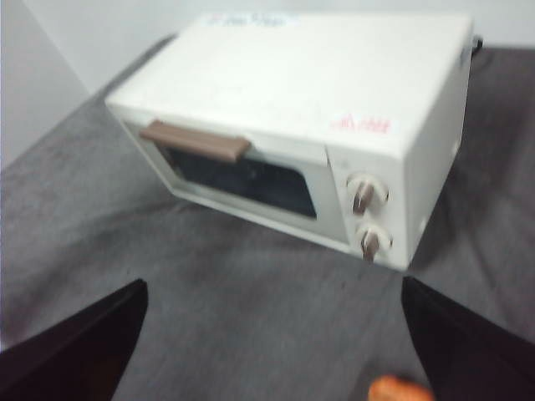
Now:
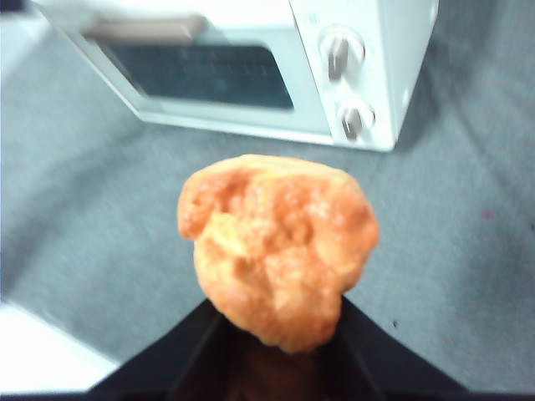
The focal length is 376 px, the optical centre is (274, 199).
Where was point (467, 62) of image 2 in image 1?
[484, 191]
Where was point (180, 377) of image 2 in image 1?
on the gripper
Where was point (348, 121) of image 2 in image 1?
[366, 244]
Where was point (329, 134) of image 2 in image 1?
[347, 243]
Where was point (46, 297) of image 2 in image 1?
hidden
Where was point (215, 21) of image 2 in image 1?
[257, 145]
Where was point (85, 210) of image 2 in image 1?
[107, 273]
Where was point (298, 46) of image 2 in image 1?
[328, 177]
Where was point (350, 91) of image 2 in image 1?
[371, 219]
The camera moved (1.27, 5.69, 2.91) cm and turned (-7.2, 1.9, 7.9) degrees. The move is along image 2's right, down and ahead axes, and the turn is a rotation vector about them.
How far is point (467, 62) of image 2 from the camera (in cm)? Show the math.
Match in image 1: (484, 191)
Lens distortion: small
With the camera's turn undone = (484, 191) rotated by (7.2, -1.9, -7.9) degrees = (465, 116)
Shift in y = 116 − 62 = 54 px
Pixels from centre = 116 − 199 = -83 px
Depth = (focal length × move down − pixels from centre × move ahead) / shift = (376 × 5.69 − (-83) × 2.91) / 54 = (2139.44 − (-241.53)) / 54 = 2380.97 / 54 = 44.1 cm
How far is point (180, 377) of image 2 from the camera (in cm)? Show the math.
Match in image 1: it moves with the camera, so can't triangulate
Estimated depth ≈ 7.1 cm
